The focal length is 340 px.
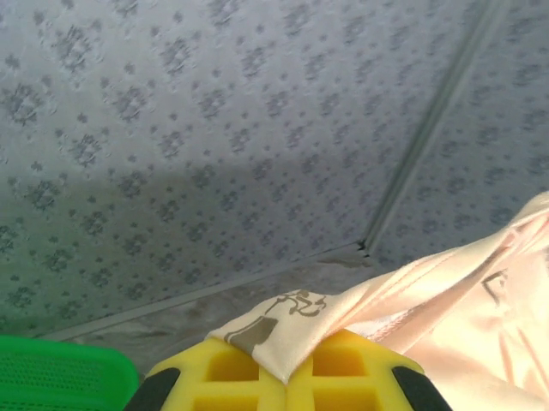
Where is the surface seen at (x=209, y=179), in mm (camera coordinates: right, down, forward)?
(-120, -47, 588)

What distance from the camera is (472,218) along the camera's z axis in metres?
0.767

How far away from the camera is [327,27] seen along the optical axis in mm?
522

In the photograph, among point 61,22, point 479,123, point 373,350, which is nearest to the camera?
point 373,350

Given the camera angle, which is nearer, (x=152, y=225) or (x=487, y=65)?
(x=152, y=225)

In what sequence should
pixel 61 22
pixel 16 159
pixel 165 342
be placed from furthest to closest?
1. pixel 165 342
2. pixel 16 159
3. pixel 61 22

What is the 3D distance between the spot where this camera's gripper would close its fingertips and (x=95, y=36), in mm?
418

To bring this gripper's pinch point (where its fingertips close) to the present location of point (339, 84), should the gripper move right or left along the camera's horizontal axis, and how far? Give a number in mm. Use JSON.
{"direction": "right", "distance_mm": 108}

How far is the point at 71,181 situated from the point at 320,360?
0.496 m

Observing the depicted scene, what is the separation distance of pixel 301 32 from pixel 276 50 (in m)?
0.047

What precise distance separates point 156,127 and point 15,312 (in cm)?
39.3

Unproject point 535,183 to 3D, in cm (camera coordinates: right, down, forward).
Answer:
(50.3, -4.4, 65.1)

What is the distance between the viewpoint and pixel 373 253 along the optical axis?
3.388ft

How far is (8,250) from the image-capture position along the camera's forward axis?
476mm

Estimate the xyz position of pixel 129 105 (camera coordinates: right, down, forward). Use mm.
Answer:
(-197, -133, 441)

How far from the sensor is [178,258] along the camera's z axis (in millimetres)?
668

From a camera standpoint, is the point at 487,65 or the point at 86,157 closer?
the point at 86,157

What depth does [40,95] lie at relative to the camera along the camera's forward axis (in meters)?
0.383

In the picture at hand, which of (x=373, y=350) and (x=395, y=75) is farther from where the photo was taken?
(x=395, y=75)

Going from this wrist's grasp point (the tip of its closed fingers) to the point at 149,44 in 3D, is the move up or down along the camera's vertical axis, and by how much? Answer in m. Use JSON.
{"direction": "up", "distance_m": 0.233}

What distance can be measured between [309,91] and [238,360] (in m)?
0.563

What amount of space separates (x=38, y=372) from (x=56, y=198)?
0.270 meters

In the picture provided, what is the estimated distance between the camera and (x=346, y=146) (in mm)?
725

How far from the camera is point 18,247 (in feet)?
1.580

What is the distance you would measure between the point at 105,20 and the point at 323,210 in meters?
0.593

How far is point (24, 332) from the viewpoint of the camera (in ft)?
1.908

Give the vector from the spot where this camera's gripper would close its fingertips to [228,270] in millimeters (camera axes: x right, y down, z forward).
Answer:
(-117, 113, 686)
